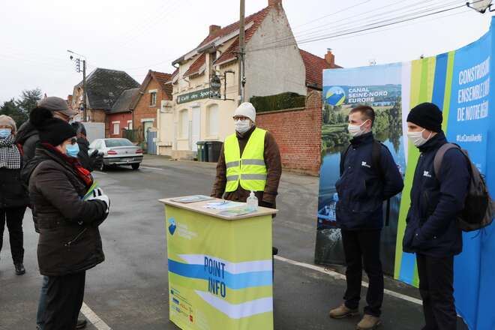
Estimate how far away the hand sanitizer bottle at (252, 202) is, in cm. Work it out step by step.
Endpoints: (252, 190), (252, 211)
Physical size: about 16.9 cm
Size in pixels = 211 - 190 = 21 px
Focal length: about 390 px
Distance = focal length * physical size / size in pixels = 390 * 16.9 / 21 = 313.9 cm
